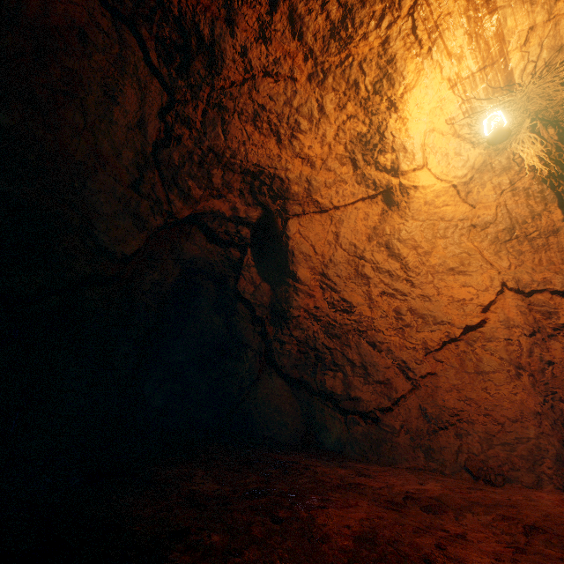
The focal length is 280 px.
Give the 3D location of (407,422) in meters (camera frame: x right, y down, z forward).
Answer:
(1.75, 1.95, 3.92)

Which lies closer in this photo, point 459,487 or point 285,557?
point 285,557

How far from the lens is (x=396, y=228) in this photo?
4906 millimetres

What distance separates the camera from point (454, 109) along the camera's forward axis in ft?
13.6

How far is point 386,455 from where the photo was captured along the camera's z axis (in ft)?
12.1

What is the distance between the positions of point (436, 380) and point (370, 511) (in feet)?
8.71

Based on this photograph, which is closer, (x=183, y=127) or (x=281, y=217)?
(x=183, y=127)

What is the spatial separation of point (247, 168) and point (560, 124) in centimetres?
475

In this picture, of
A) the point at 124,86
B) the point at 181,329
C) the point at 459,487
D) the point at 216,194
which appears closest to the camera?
the point at 459,487

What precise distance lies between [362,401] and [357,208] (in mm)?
3278

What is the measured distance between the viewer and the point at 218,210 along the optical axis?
4.74m

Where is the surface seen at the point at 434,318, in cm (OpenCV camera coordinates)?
(251, 60, 462)

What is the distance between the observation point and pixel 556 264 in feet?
14.5

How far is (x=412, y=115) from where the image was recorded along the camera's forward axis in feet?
12.9

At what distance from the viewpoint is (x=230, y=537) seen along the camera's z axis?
1.54m

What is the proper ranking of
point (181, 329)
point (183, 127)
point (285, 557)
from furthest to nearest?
1. point (181, 329)
2. point (183, 127)
3. point (285, 557)

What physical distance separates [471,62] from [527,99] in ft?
3.82

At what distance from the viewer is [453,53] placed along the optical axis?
348 cm

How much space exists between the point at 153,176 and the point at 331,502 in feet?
13.8

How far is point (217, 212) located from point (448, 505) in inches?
181

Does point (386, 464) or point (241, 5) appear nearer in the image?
point (241, 5)

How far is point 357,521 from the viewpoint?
1.81 meters

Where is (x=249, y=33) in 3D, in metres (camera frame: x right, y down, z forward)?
(-0.37, -2.85, 3.22)
